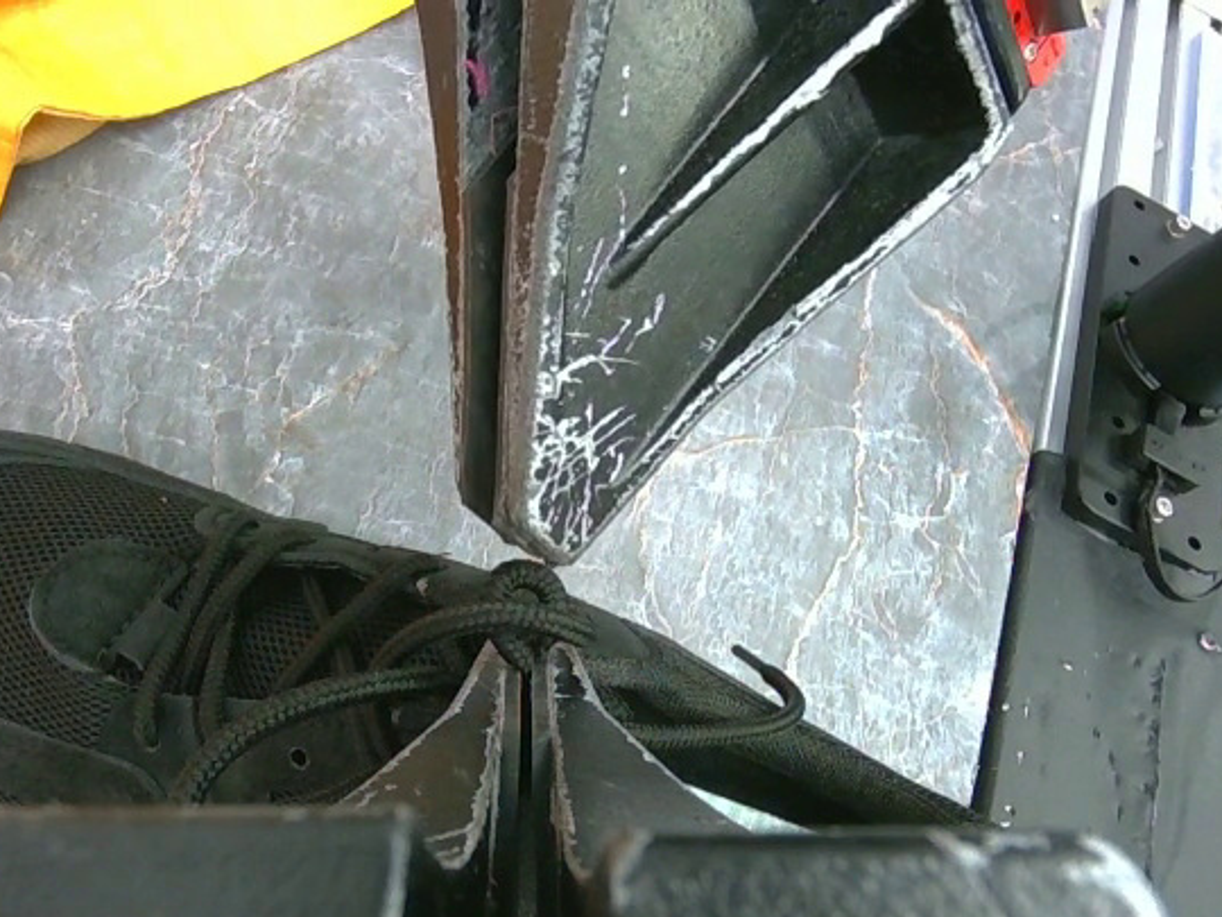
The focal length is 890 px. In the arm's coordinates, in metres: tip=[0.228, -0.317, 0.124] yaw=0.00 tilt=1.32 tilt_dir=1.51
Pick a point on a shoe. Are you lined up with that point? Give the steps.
Shoe: pixel (57, 623)
Where the gripper would land if lowered vertically: (530, 657)
Offset right in the image ≈ -0.085 m
Offset up in the image ≈ 0.012 m
Image right, in the arm's axes = (cos(yaw), sin(yaw)) = (cos(0.00), sin(0.00)) = (1.000, 0.000)
Image up, in the arm's axes = (-sin(yaw), cos(yaw)) = (0.000, 1.000)
Move = offset right × image right + offset up × image up = -0.085 × (1.000, 0.000) + 0.012 × (0.000, 1.000) = (-0.085, 0.012) m
New position = tip + move = (0.228, -0.317) + (-0.085, 0.012) = (0.143, -0.305) m
Distance to move = √((-0.085)² + 0.012²) = 0.086 m
Lined up (within 0.02 m)? 0.086 ≥ 0.02, so no
